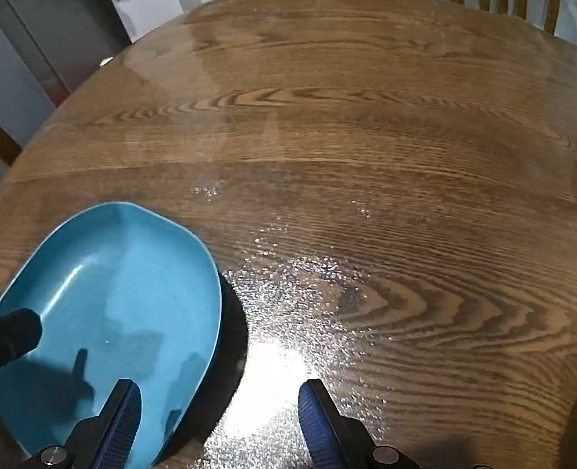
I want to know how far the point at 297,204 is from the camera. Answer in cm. It's roughly 19.1 centimeters from the lens.
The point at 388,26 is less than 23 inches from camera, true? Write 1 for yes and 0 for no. 1
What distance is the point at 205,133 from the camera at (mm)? Depth: 230 millimeters.
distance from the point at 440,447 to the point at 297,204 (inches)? Somewhere around 5.4 inches.
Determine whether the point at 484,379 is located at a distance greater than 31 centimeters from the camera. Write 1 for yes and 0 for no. 0
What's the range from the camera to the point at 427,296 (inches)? Approximately 6.2 inches.
